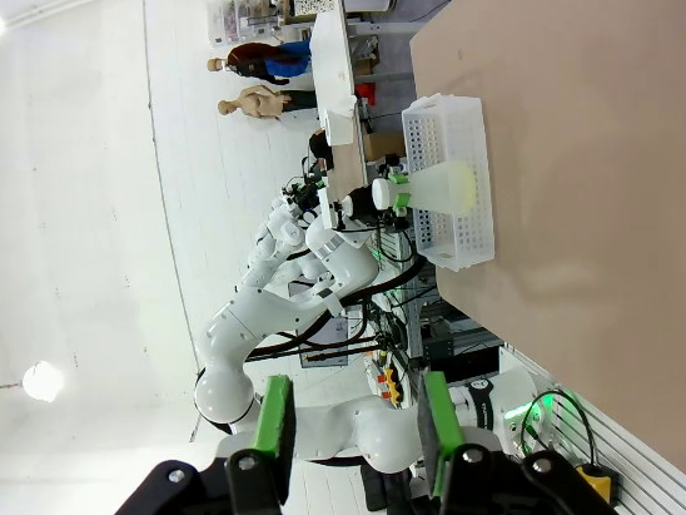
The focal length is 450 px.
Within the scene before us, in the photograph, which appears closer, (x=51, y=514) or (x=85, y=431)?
(x=51, y=514)

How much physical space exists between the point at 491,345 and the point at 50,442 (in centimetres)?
484.1

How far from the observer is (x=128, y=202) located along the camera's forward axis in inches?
174.71

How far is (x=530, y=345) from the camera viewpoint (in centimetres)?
64.4

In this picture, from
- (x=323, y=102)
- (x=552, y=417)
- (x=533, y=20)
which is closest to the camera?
(x=533, y=20)

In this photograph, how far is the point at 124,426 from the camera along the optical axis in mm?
4523

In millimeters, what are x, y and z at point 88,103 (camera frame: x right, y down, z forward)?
(-2743, -1695, 4183)

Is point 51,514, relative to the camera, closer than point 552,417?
No

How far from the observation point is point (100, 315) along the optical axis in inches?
179.74

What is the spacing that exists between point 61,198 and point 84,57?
1591 millimetres

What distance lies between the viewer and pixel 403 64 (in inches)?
143.59

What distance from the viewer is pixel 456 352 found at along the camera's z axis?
222.8 centimetres

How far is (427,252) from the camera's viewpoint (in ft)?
2.855

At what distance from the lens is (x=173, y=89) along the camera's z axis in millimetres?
4343

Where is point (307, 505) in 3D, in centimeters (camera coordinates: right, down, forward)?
(-27.4, 189.6, 311.4)

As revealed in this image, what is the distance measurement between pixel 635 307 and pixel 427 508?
251.7 centimetres

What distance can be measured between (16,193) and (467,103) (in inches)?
206.09

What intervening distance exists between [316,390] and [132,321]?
2.199 metres

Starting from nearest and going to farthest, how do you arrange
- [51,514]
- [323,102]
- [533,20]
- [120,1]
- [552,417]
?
[533,20], [552,417], [323,102], [51,514], [120,1]

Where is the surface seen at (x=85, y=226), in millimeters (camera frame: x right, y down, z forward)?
(-2792, -366, 4384)

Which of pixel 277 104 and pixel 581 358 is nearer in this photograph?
pixel 581 358

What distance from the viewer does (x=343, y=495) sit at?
3.169 m

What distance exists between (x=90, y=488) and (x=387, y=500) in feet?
9.790
